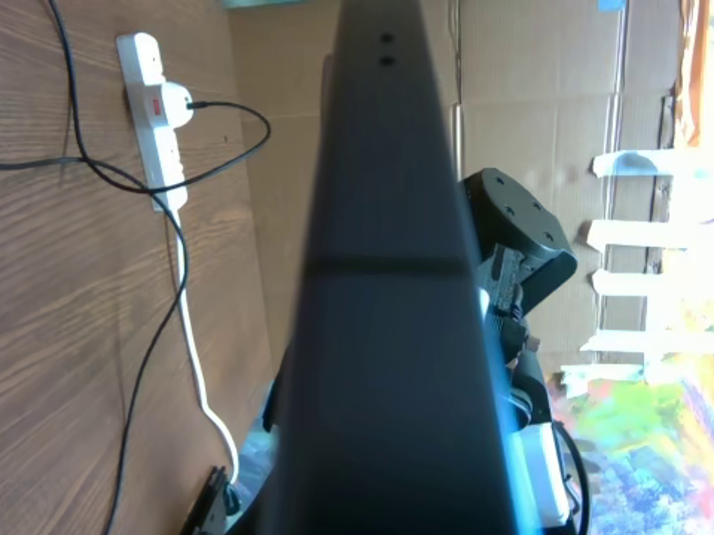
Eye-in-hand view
Which one's nearer, the spot at pixel (597, 158) or the spot at pixel (21, 165)?
1: the spot at pixel (597, 158)
2: the spot at pixel (21, 165)
2
distance from camera to the spot at pixel (168, 146)?
1: 27.6 centimeters
2: 59.6 centimeters
3: 12.8 centimeters
2
In this picture, how far from the camera is the spot at pixel (6, 454)?
1: 35.1 centimeters
2: 17.5 centimeters
3: 12.3 centimeters
4: 24.8 centimeters
1
Say whether the spot at pixel (217, 257) sits closer to the lens than the spot at pixel (94, 79) does.
1: No
2: Yes
1
Range to the spot at pixel (142, 355)?
1: 25.7 centimeters
2: 118.0 centimeters
3: 55.1 centimeters
4: 12.0 centimeters
3
How far does the spot at pixel (142, 355) sit from the spot at pixel (217, 257)?
1: 15.5 centimeters
2: 28.8 centimeters
2
